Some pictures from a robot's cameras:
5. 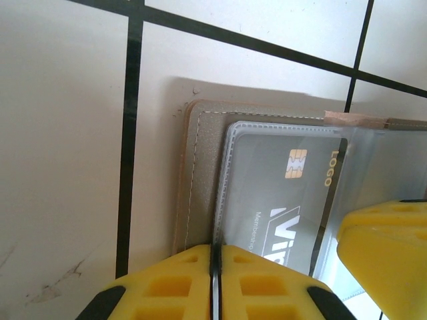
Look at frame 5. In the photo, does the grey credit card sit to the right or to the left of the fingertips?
right

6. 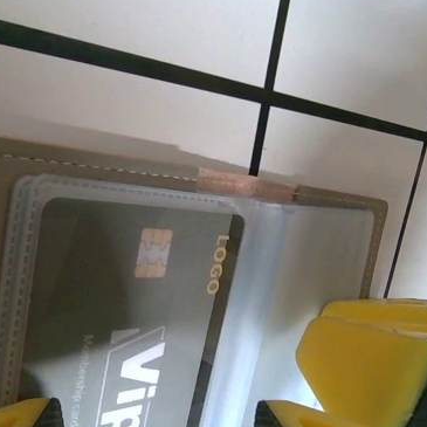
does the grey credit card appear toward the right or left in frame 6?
left

